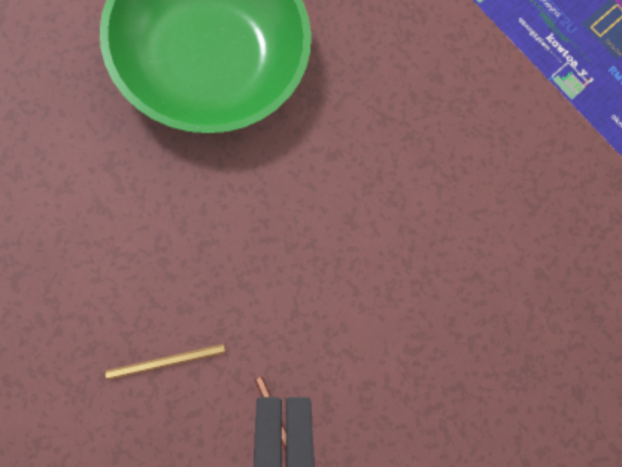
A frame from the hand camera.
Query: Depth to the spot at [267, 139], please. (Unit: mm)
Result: About 233 millimetres
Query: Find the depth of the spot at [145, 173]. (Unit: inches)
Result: About 8.8 inches
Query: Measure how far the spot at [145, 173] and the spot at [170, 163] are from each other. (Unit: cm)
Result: About 1.1 centimetres
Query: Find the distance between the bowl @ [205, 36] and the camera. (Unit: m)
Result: About 0.232 metres
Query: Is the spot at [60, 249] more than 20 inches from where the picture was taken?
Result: Nope
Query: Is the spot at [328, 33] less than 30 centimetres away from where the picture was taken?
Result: Yep
